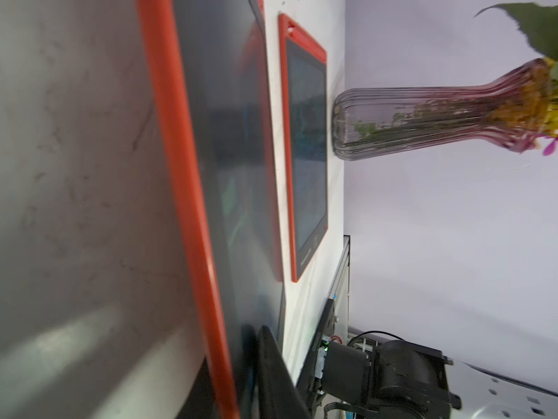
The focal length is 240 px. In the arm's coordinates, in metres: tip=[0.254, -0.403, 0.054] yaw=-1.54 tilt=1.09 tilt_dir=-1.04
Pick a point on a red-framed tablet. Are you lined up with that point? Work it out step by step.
Red-framed tablet: pixel (301, 53)
Where the gripper would land if it went straight down: (185, 317)
Offset right in the picture ≈ 0.138 m
Offset up in the picture ≈ 0.180 m
Picture right, in the arm's axes = (cos(yaw), sin(yaw)) = (cos(-1.54), sin(-1.54)) = (0.031, -1.000)
Picture up, in the arm's axes = (-sin(yaw), cos(yaw)) = (1.000, 0.031)
Move = offset right × picture right + offset up × picture up = 0.138 × (0.031, -1.000) + 0.180 × (1.000, 0.031) = (0.184, -0.132) m
New position = tip + move = (0.254, -0.403) + (0.184, -0.132) = (0.438, -0.535) m
Distance to move = √(0.184² + (-0.132)²) = 0.226 m
Lined up (within 0.02 m)? 0.226 ≥ 0.02, so no
